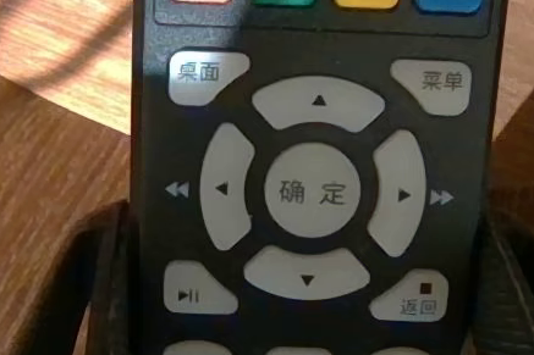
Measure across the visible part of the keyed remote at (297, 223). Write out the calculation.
Real size ~ 4.6 cm
Endpoints: (131, 215), (481, 232)
Size in the image = sqrt((481 - 131)**2 + (232 - 215)**2) = 350 px
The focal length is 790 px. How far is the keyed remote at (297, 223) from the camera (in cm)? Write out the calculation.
Distance = focal length * real size / size in the image = 790 * 4.6 / 350 = 10.4 cm
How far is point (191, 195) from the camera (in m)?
0.103
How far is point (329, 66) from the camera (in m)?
0.099
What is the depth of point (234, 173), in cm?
10.2
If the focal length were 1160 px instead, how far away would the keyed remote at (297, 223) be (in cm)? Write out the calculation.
Distance = focal length * real size / size in the image = 1160 * 4.6 / 350 = 15.2 cm
